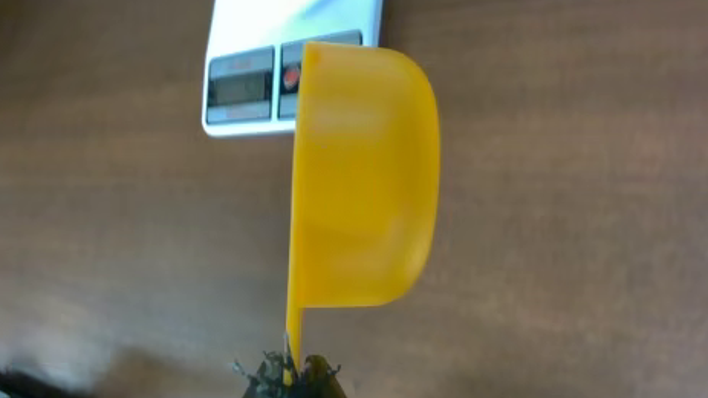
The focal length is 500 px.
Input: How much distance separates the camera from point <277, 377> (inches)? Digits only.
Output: 3.1
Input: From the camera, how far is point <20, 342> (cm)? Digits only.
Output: 48.8
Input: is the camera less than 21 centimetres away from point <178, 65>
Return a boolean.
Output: false
